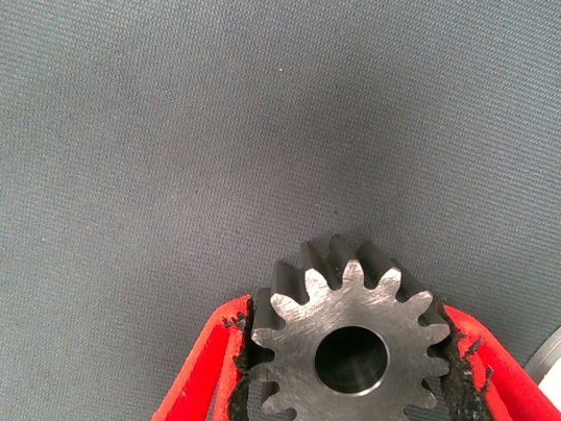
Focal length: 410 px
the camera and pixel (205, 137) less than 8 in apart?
Yes.

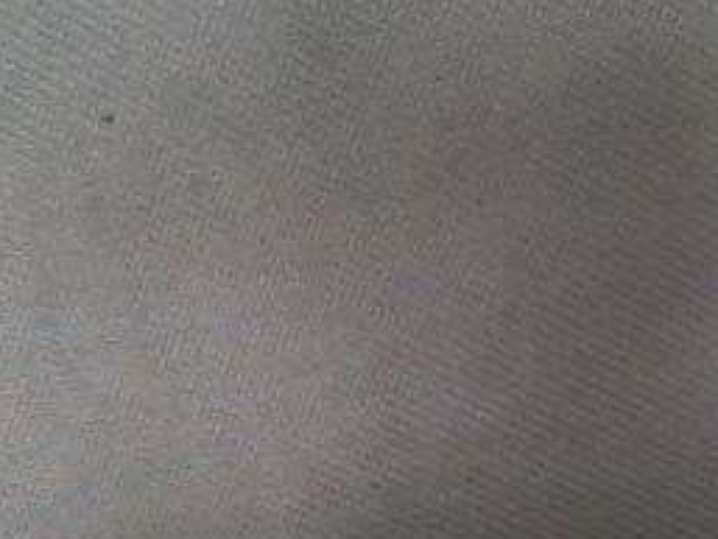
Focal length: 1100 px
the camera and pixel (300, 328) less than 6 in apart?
Yes.

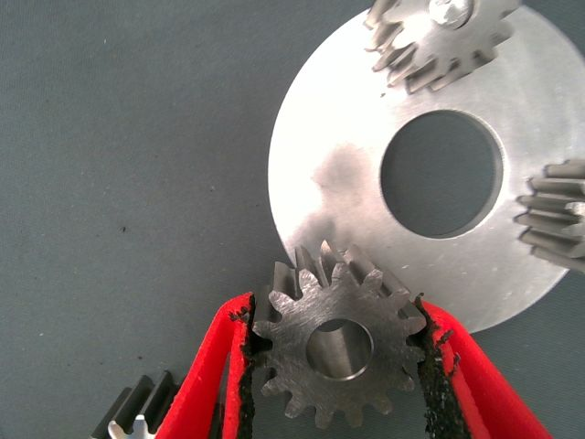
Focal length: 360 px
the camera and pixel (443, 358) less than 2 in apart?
No.

